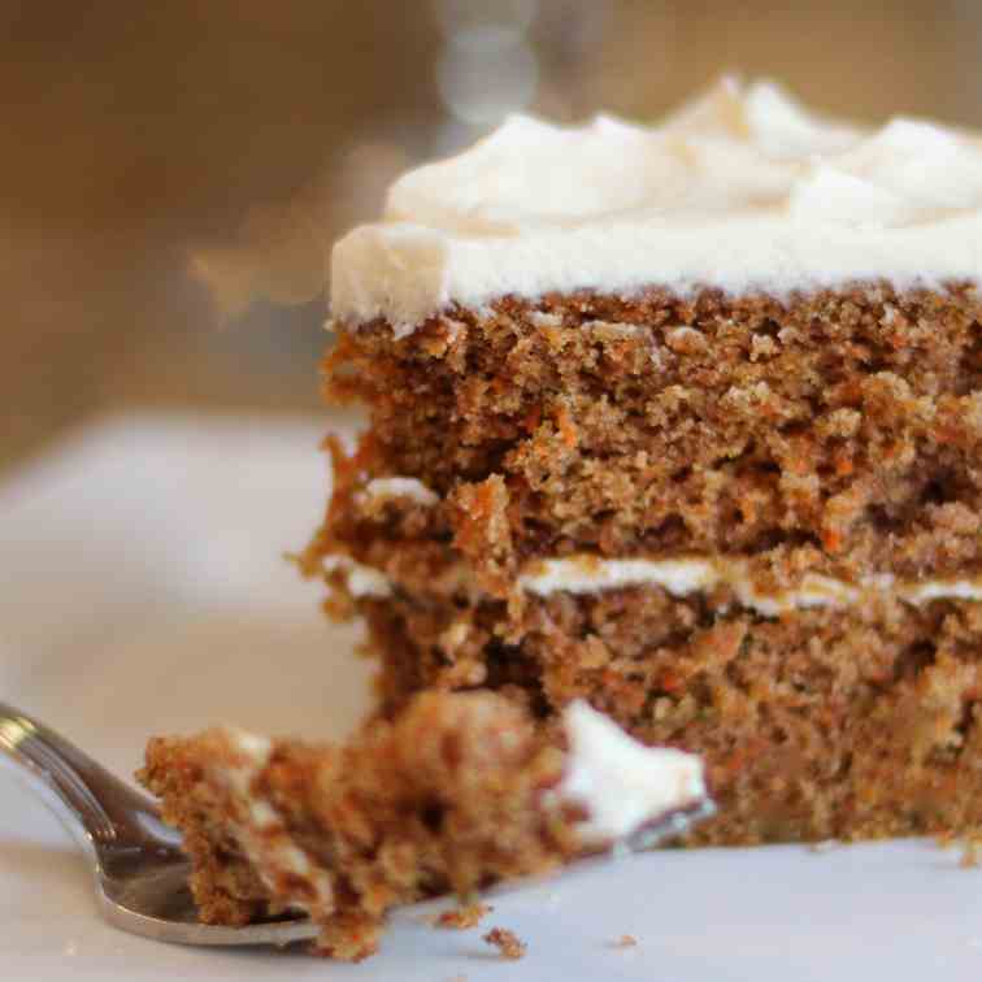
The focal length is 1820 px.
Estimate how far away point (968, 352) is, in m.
0.201
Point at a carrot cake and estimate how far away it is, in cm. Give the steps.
Pixel: (407, 809)
Edge pixels: (169, 821), (699, 774)
Size in the image = sqrt((699 - 169)^2 + (821 - 774)^2) = 532 px
Actual size ≈ 5.0 cm
Depth = focal length * actual size / size in the image = 1820 * 5.0 / 532 = 17.1 cm
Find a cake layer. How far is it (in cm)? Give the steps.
Pixel: (674, 430)
Edge pixels: (337, 451), (981, 430)
Size in the image = sqrt((981 - 337)^2 + (451 - 430)^2) = 644 px
Actual size ≈ 7.2 cm
Depth = focal length * actual size / size in the image = 1820 * 7.2 / 644 = 20.3 cm
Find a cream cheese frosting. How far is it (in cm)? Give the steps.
Pixel: (622, 777)
Edge pixels: (569, 751), (690, 807)
Size in the image = sqrt((690 - 569)^2 + (807 - 751)^2) = 133 px
Actual size ≈ 1.3 cm
Depth = focal length * actual size / size in the image = 1820 * 1.3 / 133 = 17.8 cm
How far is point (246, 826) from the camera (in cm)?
17.8
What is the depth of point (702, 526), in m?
0.207
